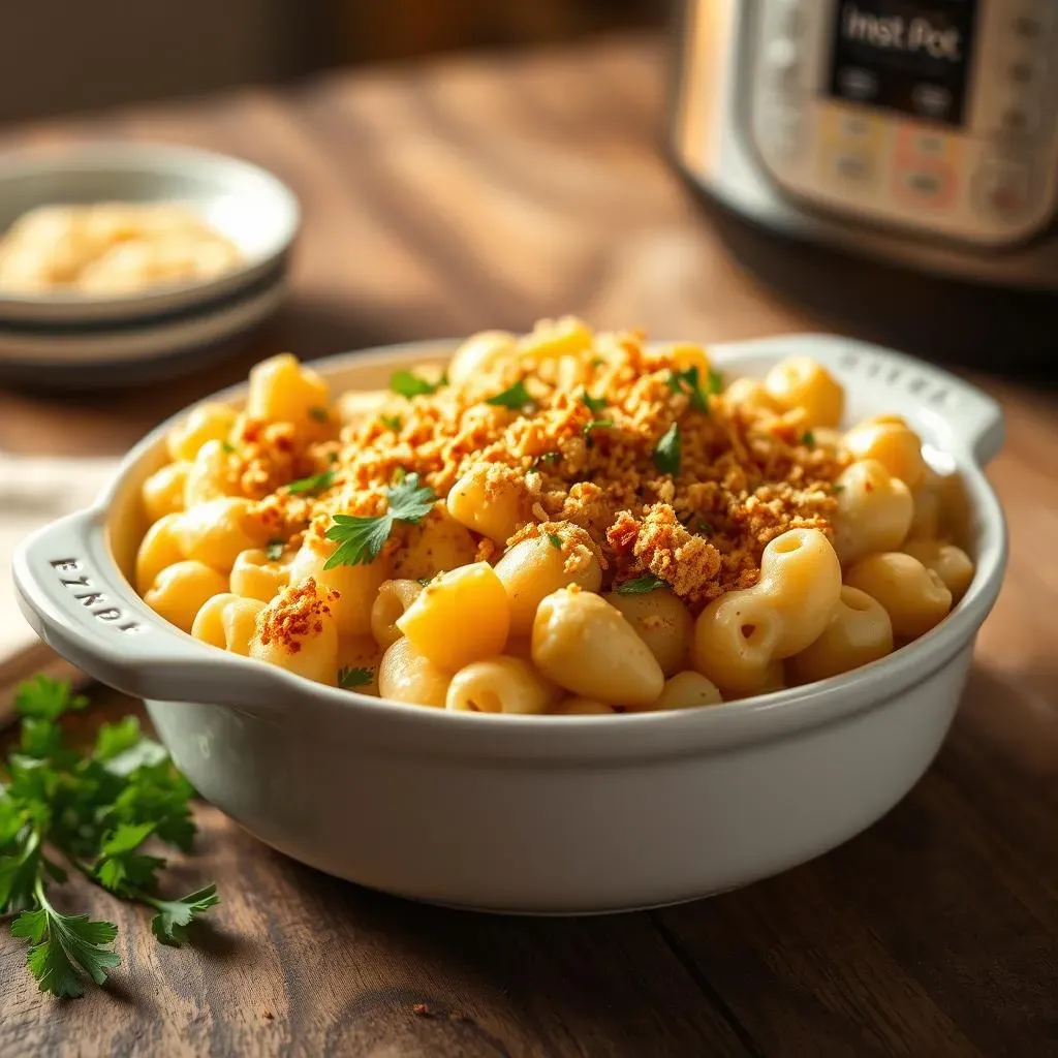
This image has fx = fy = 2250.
* **the white ceramic baking dish depth:** 0.424 m
* **the dish handle located at x=123, y=624 depth:** 0.447 m
* **the chopped parsley garnish located at x=380, y=526 depth:** 0.473 m
* **pixel x=114, y=834 depth:** 0.489 m
* **pixel x=1018, y=608 depth:** 0.580 m
* **pixel x=87, y=773 depth:** 0.505 m
